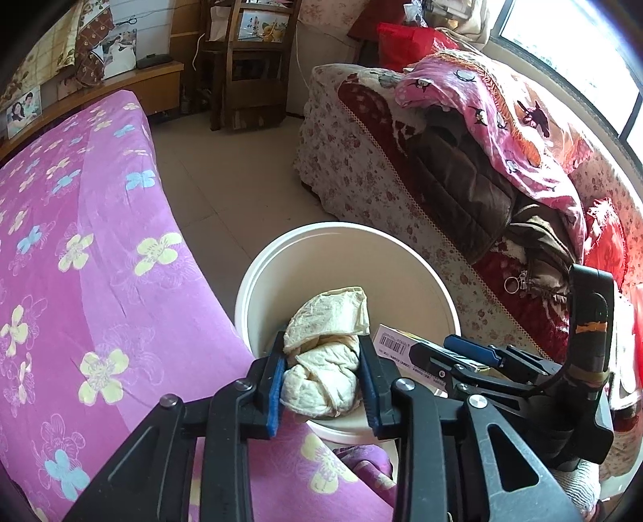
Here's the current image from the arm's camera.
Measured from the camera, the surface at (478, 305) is 18.9 inches away.
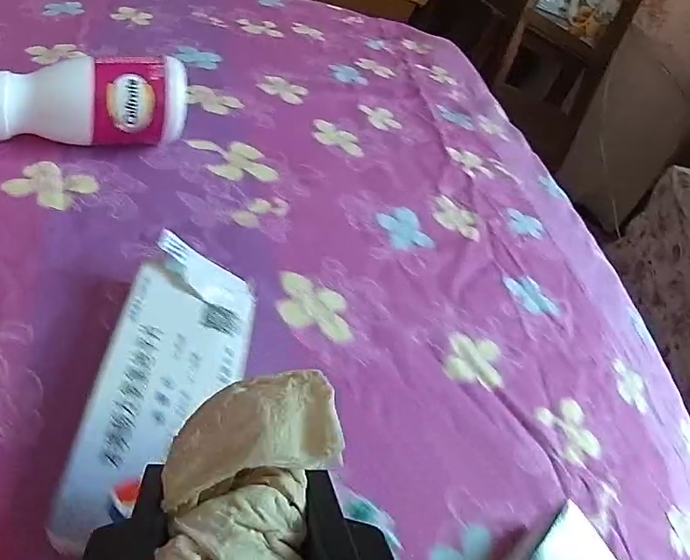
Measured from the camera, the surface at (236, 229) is 10.2 inches away.
